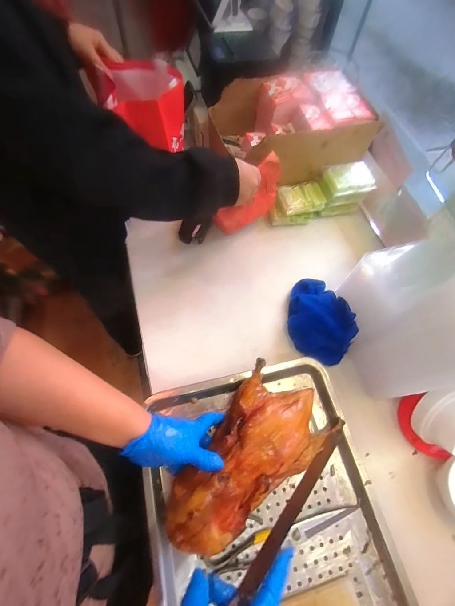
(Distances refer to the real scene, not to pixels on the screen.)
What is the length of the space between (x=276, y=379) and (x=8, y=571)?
0.398 meters

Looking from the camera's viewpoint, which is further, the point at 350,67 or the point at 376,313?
the point at 350,67

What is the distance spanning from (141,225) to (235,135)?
0.337m

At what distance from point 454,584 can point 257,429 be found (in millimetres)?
395

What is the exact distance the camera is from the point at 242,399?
17.08 inches

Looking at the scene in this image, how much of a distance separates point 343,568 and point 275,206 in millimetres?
677

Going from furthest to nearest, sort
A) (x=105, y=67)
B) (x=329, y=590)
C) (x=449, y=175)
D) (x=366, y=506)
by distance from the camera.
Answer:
(x=105, y=67)
(x=449, y=175)
(x=366, y=506)
(x=329, y=590)

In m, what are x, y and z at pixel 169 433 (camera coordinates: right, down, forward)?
(-0.075, 0.170, 0.362)

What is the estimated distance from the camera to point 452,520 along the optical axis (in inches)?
18.08

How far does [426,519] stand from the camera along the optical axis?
1.511ft

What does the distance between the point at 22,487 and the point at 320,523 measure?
1.356 ft

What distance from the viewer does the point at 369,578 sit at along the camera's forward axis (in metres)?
0.398

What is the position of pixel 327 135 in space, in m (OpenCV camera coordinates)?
(0.209, -0.350, 0.582)

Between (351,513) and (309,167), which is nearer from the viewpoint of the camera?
(351,513)

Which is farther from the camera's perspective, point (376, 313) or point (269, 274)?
point (269, 274)

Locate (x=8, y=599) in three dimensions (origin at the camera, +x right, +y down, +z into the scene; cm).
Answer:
(-13.5, 18.4, 17.2)

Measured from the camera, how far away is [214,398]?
0.491 m

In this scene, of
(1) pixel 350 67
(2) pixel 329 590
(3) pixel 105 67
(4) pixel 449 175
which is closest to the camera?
(2) pixel 329 590

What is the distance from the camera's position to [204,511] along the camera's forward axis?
1.116ft

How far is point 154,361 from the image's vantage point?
1.797 ft

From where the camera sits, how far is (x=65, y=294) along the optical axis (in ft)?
4.245

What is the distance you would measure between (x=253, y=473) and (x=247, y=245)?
1.518 ft

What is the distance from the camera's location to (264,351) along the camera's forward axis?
1.856ft
